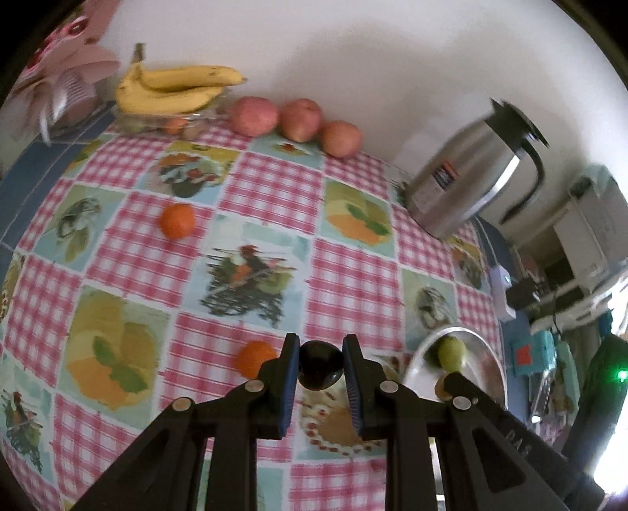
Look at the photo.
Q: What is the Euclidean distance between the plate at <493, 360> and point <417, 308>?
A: about 0.154 m
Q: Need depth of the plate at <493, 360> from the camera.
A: about 0.271 m
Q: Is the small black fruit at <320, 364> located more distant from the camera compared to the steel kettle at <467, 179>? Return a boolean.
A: false
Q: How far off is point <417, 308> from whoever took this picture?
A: about 0.292 m
